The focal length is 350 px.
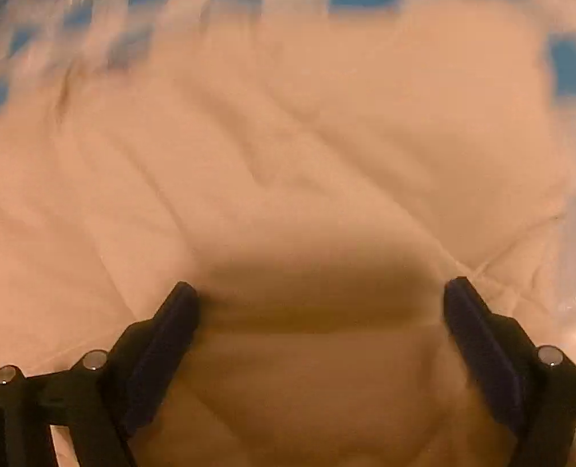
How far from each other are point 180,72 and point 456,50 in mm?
173

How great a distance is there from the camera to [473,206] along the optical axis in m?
0.132

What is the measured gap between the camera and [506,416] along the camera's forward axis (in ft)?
0.211

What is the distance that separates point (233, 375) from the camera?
0.125 m

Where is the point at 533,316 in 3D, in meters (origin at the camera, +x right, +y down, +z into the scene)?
(0.090, 0.034, 0.106)

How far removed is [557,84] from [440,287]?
0.457 ft

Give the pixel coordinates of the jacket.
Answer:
[262,155]

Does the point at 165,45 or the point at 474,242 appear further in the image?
the point at 165,45

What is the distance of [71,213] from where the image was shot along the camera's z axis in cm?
17.2

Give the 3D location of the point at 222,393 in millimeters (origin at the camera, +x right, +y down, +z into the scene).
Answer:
(-26, 61, 122)

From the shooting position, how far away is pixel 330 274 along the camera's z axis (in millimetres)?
132

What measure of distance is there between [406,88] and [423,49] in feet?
0.138

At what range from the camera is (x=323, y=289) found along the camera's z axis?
0.131 m

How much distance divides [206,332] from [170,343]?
0.110 feet

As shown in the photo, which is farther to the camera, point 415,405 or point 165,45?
point 165,45

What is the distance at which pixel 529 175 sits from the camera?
129 mm

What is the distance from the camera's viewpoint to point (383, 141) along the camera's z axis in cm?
15.3

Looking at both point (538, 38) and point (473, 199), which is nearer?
point (473, 199)
